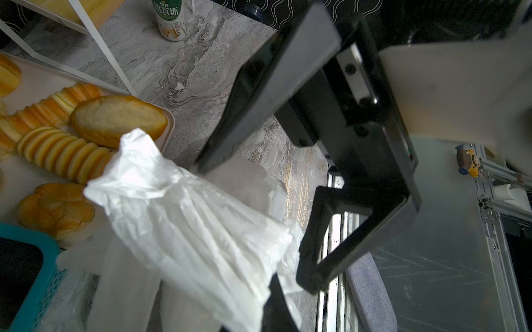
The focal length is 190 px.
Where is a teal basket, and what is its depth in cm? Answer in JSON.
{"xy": [41, 292], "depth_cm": 20.7}
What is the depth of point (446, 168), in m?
0.570
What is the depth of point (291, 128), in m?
0.138
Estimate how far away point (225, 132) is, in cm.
7.5
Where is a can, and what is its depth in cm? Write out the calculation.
Location: (167, 17)
Edges: (156, 21), (183, 18)
Span in pixels = √((183 - 156)² + (21 - 18)²) = 27 px
Real span ≈ 6.0 cm
Distance = focal length · real span / span in pixels = 190 · 6.0 / 27 = 42.2 cm
